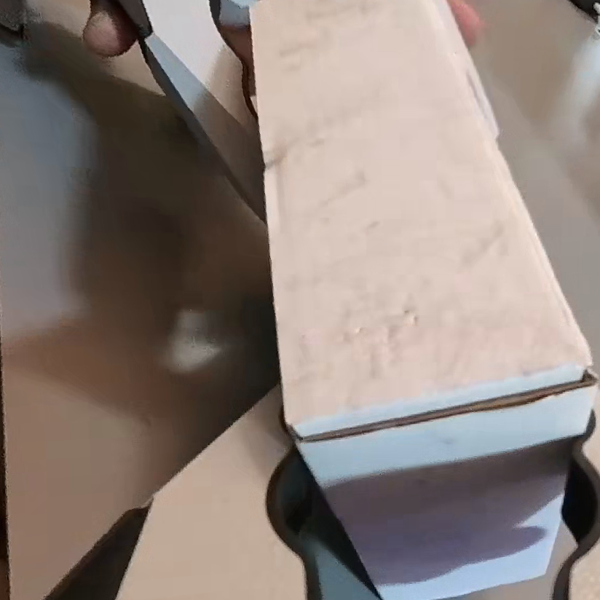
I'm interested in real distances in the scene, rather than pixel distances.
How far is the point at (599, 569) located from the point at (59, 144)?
About 27.2 cm, straight-line.
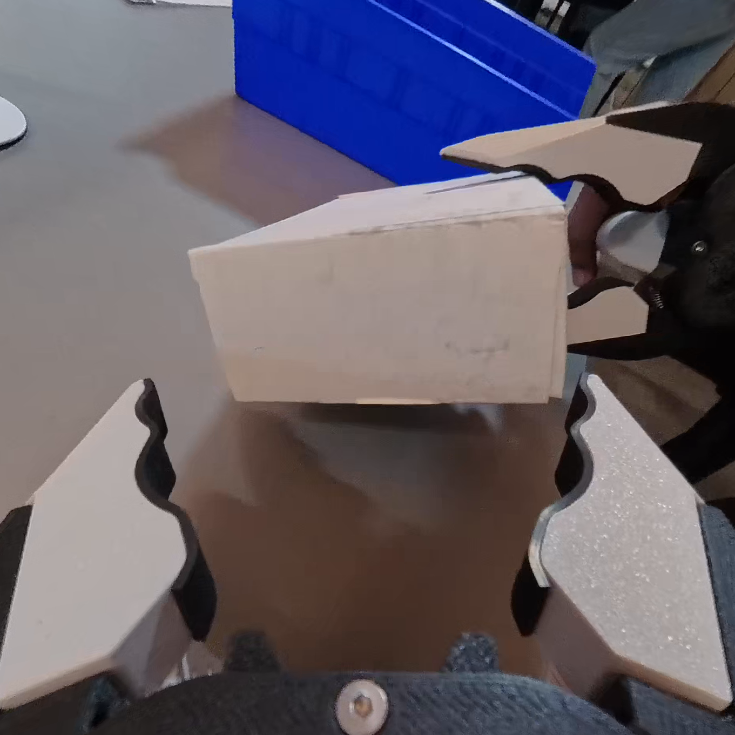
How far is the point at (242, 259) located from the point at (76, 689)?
About 10.8 cm, straight-line.
